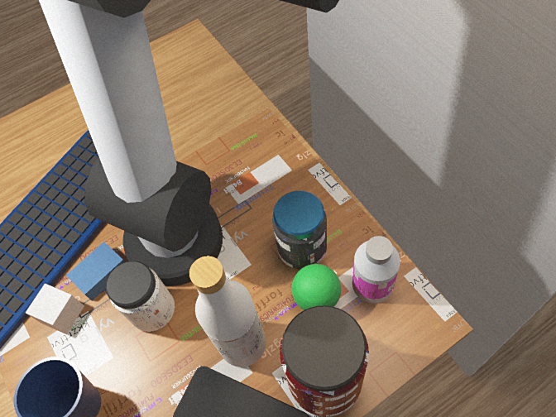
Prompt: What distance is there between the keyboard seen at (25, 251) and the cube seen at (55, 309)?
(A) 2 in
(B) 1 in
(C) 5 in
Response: C

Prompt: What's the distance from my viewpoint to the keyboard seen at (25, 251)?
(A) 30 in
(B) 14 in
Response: A

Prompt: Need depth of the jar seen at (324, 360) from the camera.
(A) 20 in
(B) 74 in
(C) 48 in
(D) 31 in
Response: A

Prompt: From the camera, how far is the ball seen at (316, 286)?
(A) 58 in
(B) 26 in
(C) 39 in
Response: B

